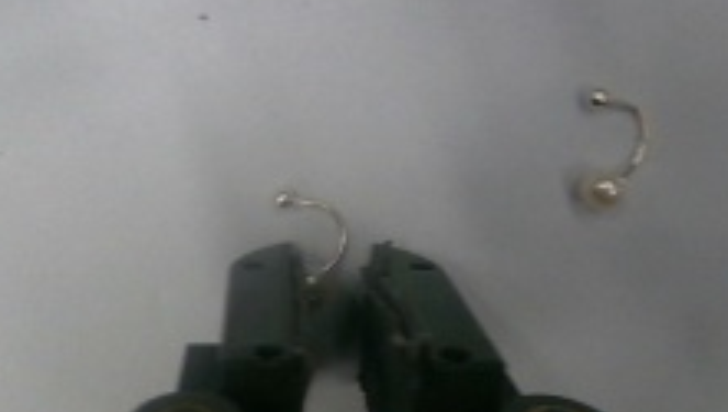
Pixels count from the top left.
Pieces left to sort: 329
Input: Between the spot at <406, 331> and the small gold hook-shaped earring located at <344, 238>, what's closest to the camera?
Output: The spot at <406, 331>.
Input: From the camera, how far is the spot at <719, 64>?
Output: 11.0 cm.
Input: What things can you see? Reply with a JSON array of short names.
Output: ["curved metal jewellery piece with a pearl-like ball", "curved metal jewellery piece near the gripper", "dark gripper jaws", "light grey surface"]
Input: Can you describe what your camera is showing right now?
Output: Two small curved metal pieces of jewellery with ball ends lie on a plain light grey surface, one of them by the tips of my dark gripper jaws.
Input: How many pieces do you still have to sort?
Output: 329 pieces
